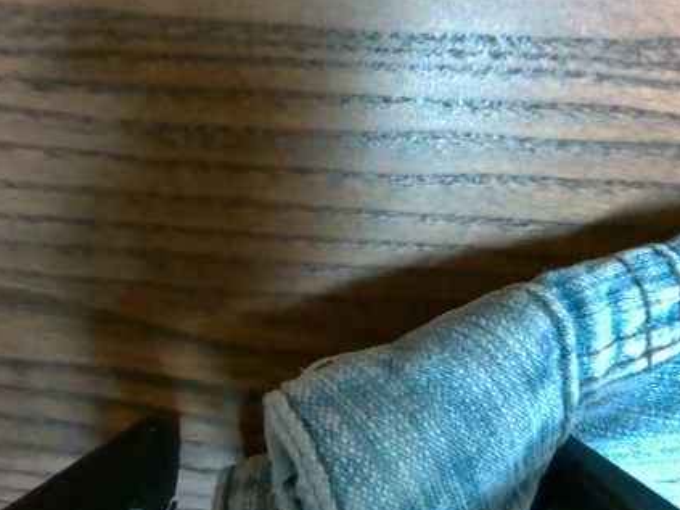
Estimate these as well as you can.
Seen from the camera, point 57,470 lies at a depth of 97 millimeters.
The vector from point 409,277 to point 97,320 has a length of 55 millimeters.
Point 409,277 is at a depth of 93 millimeters.
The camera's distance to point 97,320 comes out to 91 millimeters.
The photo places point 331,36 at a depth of 82 millimeters.
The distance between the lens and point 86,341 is 91 millimeters.
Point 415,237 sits 92 millimeters from the camera.
